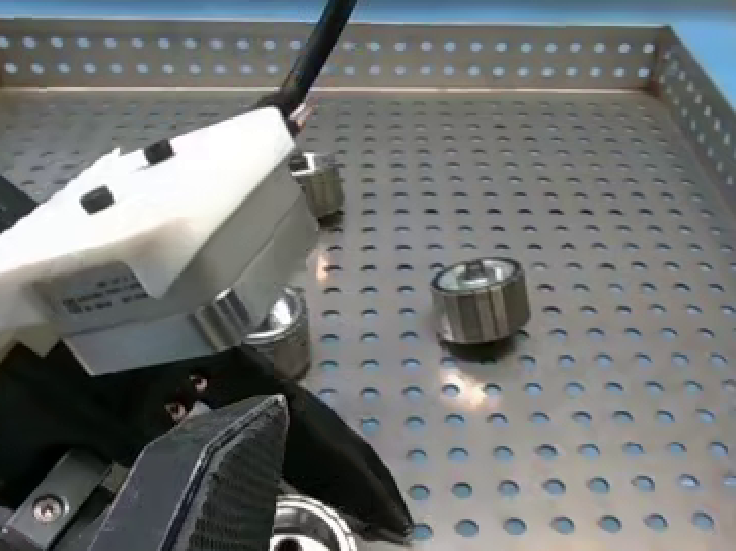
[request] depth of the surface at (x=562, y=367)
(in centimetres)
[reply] 28.5 cm or so.
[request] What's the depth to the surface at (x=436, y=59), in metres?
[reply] Somewhere near 0.485 m.
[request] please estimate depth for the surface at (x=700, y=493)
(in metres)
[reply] It's about 0.235 m away.
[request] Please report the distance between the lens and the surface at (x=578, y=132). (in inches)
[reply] Close to 17.3 in.
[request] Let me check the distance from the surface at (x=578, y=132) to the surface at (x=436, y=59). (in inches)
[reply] Somewhere around 3.9 in.
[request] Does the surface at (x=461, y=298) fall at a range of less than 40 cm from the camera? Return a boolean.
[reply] True
